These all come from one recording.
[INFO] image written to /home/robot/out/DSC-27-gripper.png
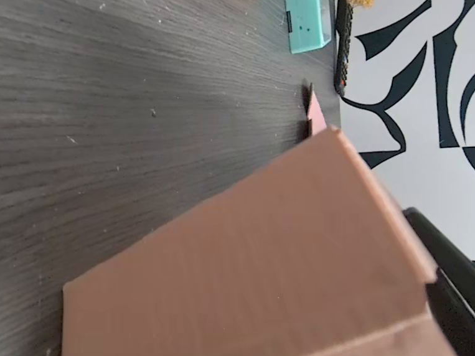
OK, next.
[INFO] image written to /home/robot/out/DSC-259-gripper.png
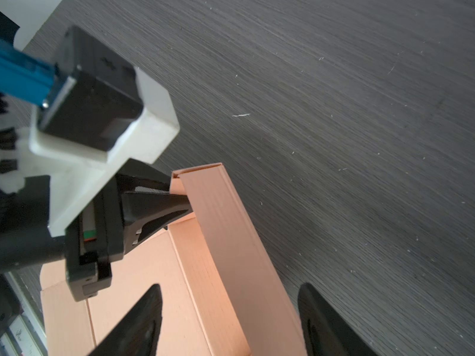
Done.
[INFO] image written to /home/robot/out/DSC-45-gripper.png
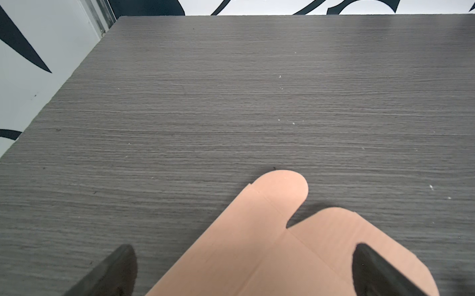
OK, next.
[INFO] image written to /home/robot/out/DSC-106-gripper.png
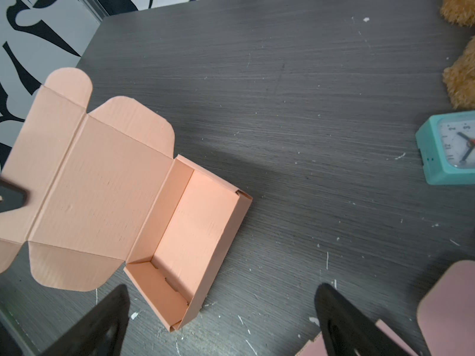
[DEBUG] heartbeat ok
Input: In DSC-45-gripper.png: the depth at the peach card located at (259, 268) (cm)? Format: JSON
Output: {"result_cm": 15.7}
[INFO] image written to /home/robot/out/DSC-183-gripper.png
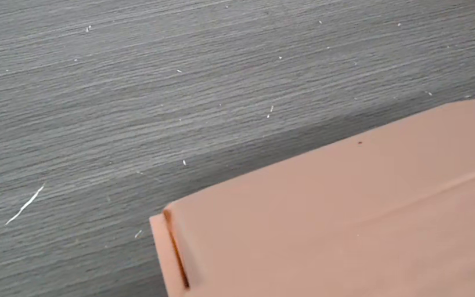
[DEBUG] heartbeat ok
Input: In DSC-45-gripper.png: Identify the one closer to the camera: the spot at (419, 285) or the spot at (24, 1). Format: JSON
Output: {"result": "spot at (419, 285)"}
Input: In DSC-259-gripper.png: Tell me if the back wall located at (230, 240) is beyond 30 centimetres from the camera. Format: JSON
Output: {"result": false}
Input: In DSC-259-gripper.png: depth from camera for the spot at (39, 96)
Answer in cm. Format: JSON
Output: {"result_cm": 7.0}
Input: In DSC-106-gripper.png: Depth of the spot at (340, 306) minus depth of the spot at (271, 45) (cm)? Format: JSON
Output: {"result_cm": -27.2}
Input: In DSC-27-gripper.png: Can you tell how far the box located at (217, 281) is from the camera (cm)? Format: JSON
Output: {"result_cm": 11.8}
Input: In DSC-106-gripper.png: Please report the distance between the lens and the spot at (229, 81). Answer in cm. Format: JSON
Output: {"result_cm": 35.2}
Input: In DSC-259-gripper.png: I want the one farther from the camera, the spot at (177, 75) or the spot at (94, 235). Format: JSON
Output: {"result": "spot at (177, 75)"}
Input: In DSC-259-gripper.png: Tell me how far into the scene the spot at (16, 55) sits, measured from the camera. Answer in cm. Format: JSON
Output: {"result_cm": 6.4}
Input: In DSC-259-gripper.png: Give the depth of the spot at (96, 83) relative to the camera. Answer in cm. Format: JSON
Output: {"result_cm": 6.6}
